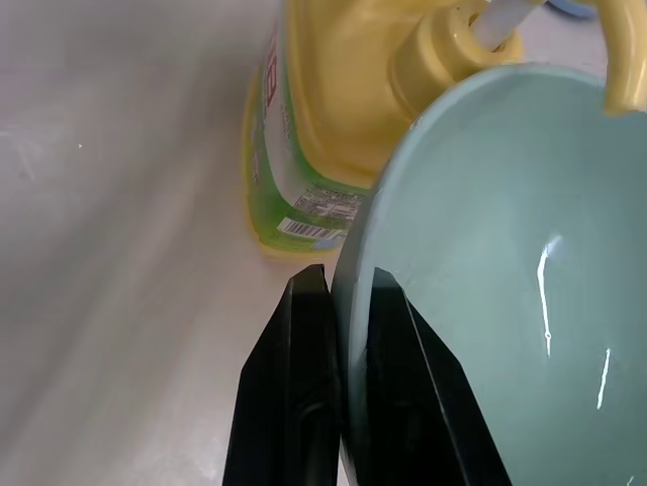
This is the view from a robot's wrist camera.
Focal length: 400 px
Q: Where along the depth axis is the spot at column 407, row 273, counting from the camera in m? Return JSON.
A: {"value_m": 0.117}
Q: the depth at the spot at column 632, row 373 in m? Return JSON.
A: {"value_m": 0.138}
Q: Tell me the distance between the spot at column 632, row 373 and the spot at column 547, row 240. Give it in m. Return JSON.
A: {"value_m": 0.055}
